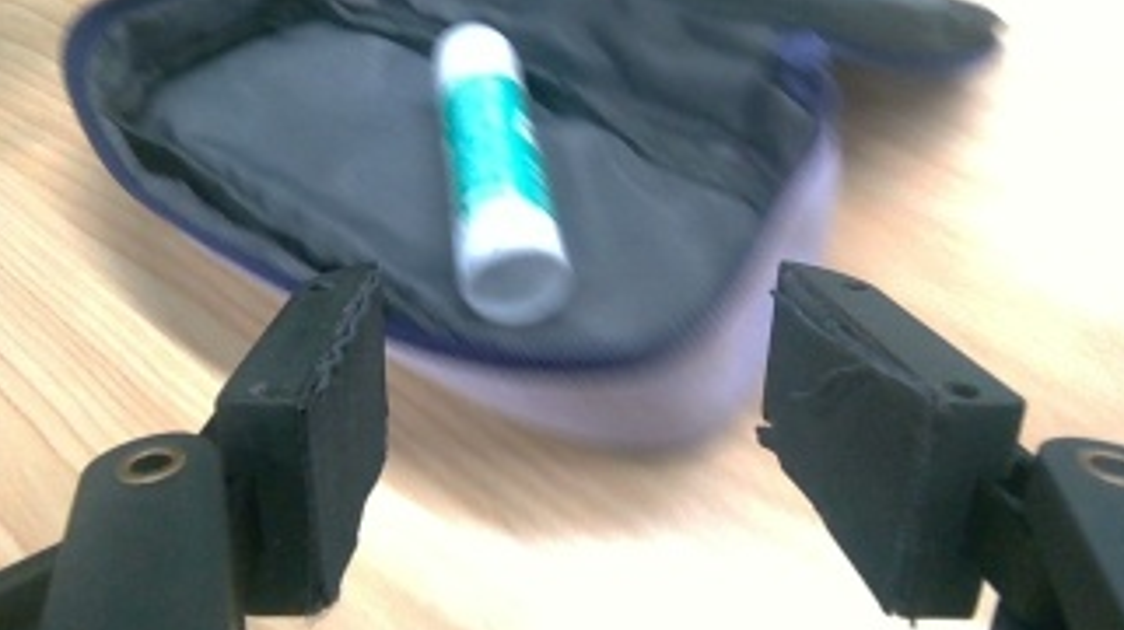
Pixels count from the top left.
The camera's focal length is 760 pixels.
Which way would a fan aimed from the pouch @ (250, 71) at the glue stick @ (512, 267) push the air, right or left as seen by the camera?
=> right
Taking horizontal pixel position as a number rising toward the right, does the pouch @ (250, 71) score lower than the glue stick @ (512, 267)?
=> yes
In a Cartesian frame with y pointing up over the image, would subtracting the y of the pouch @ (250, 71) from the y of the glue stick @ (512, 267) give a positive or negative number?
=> negative
